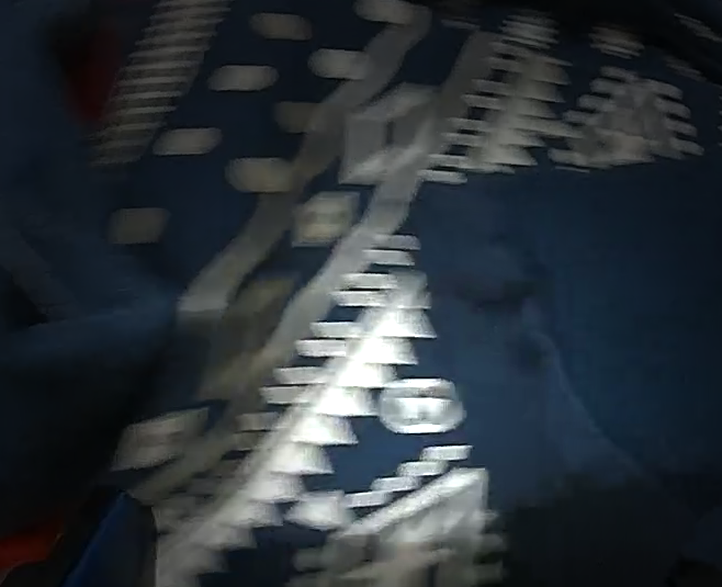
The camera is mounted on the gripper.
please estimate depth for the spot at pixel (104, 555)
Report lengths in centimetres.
8.8
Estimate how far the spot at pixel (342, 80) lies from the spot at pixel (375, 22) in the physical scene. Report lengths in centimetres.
2.1
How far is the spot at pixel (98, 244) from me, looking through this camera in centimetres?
11.4
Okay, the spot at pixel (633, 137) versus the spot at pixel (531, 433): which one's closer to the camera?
spot at pixel (531, 433)
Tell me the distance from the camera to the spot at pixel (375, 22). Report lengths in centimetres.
15.1
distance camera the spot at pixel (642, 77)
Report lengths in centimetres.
16.0
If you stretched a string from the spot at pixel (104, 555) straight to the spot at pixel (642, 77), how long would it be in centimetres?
16.4
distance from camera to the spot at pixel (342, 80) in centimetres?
14.3
